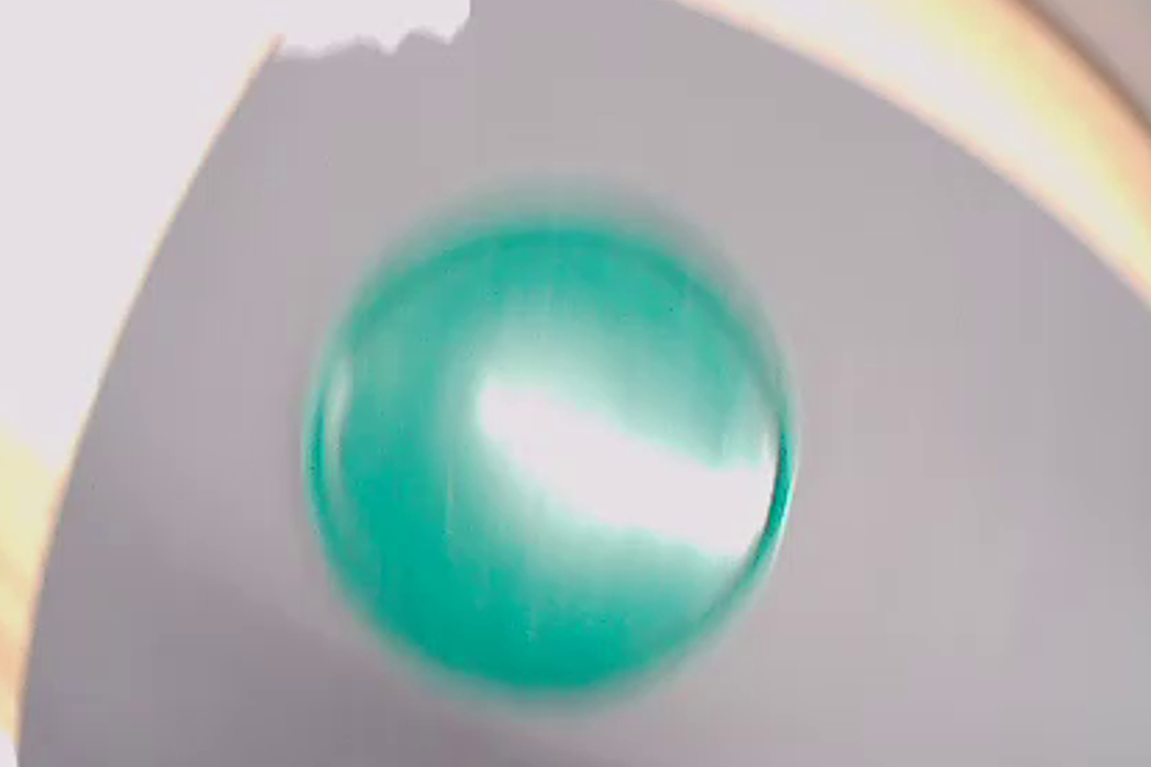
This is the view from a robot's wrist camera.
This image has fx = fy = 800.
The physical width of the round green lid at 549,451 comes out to 87mm.
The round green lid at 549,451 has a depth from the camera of 137mm.
